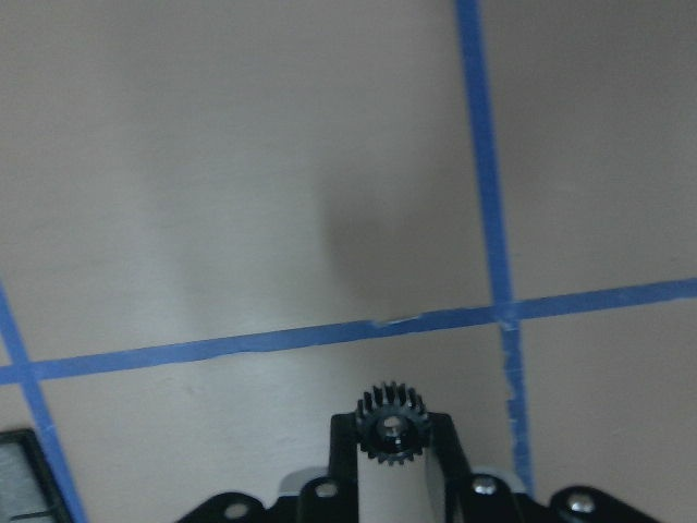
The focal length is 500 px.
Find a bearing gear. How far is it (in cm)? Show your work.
Pixel: (393, 424)
Endpoints: (388, 385), (397, 461)
Span in pixels = √((397 - 388)² + (461 - 385)²) = 77 px
Actual span ≈ 2.2 cm
Depth = focal length × actual span / span in pixels = 500 × 2.2 / 77 = 14.3 cm
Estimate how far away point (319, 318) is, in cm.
24.4
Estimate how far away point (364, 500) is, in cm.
27.1
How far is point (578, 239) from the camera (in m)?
0.234
